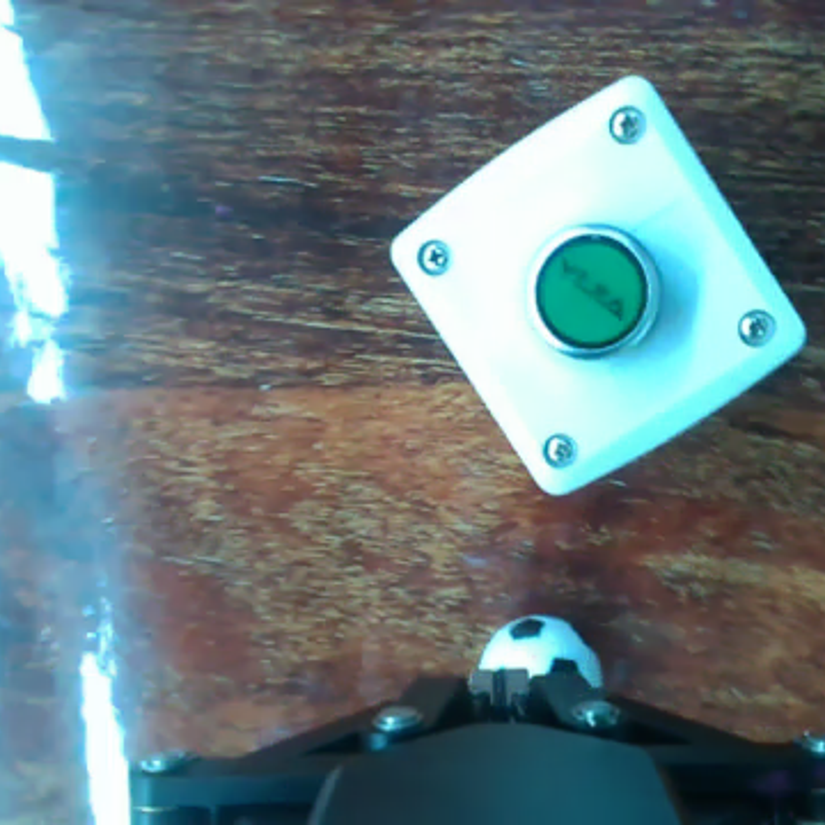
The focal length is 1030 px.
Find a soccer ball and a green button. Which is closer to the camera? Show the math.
Soccer ball: pixel (537, 642), depth ~ 28.7 cm
Green button: pixel (592, 285), depth ~ 21.9 cm
Comparison: 21.9 < 28.7
Closer to the camera: green button
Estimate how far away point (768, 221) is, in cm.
29.6
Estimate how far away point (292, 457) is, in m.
0.321
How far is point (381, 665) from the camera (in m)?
0.326
